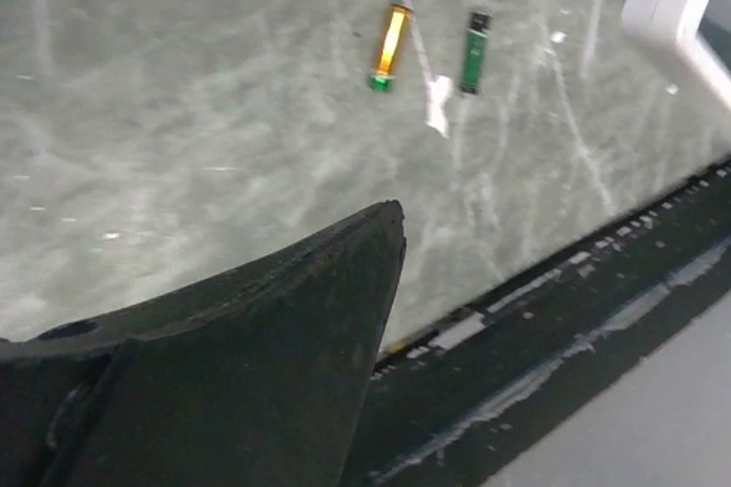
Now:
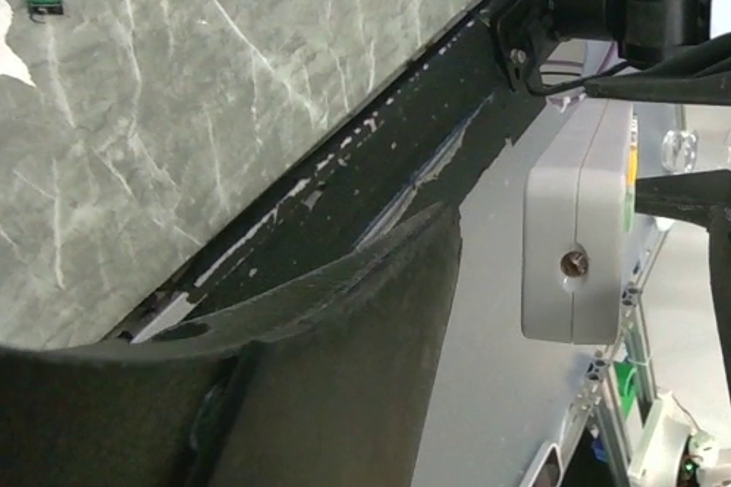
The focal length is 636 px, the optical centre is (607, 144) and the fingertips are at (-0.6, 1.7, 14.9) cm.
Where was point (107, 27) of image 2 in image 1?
[497, 106]
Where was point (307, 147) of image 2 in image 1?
[595, 227]
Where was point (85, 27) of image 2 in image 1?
[485, 104]
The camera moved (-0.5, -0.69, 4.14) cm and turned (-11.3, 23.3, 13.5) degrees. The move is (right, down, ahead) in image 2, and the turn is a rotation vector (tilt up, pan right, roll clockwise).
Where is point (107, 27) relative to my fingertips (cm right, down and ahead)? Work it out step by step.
Same point in image 1: (497, 106)
Lens distortion: too large to triangulate
Depth: about 25.4 cm
Right of the camera: about -20.3 cm
Down from the camera: about -4.8 cm
Offset = (right, down, depth) - fingertips = (-20.3, -4.8, 25.4) - (-0.6, 1.7, 14.9) = (-19.7, -6.5, 10.5) cm
Between the fingers? no
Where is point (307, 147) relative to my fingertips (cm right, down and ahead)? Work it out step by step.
Same point in image 1: (595, 227)
Lens distortion: small, but the parallax is too slight for a reliable depth
Depth: about 35.5 cm
Right of the camera: about -16.9 cm
Down from the camera: about 0.1 cm
Offset = (right, down, depth) - fingertips = (-16.9, 0.1, 35.5) - (-0.6, 1.7, 14.9) = (-16.3, -1.6, 20.6) cm
Between the fingers? no
